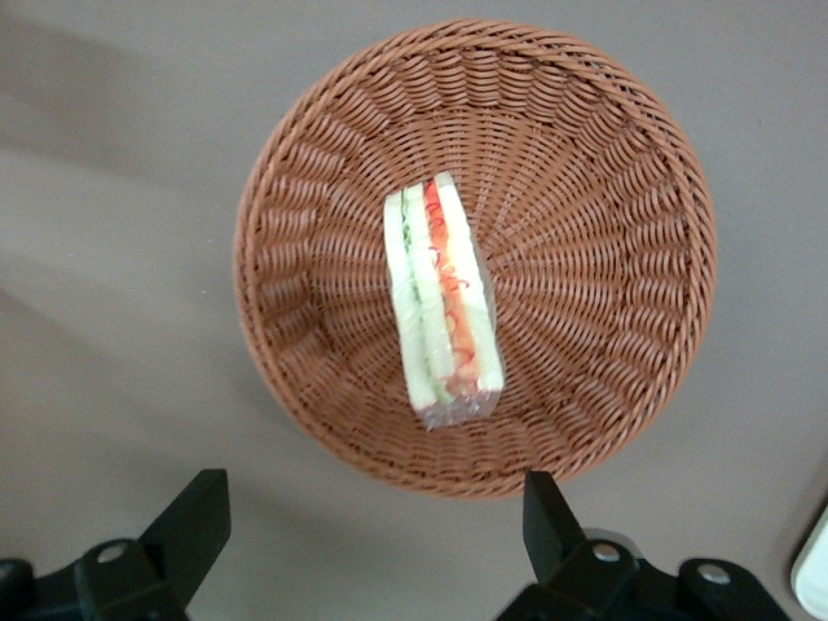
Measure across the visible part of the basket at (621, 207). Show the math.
Physical size ≈ 29.0 cm
Edge pixels: (244, 327), (706, 189)
Apparent size = √((706 - 244)² + (327 - 189)²) = 482 px
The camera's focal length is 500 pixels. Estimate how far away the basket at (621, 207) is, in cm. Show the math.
Distance from the camera = focal length · physical size / apparent size = 500 · 29.0 / 482 = 30.1 cm
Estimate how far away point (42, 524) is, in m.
0.420
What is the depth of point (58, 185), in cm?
36.4
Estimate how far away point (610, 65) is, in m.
0.275
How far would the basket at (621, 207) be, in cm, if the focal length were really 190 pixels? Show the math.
Distance from the camera = focal length · physical size / apparent size = 190 · 29.0 / 482 = 11.4 cm
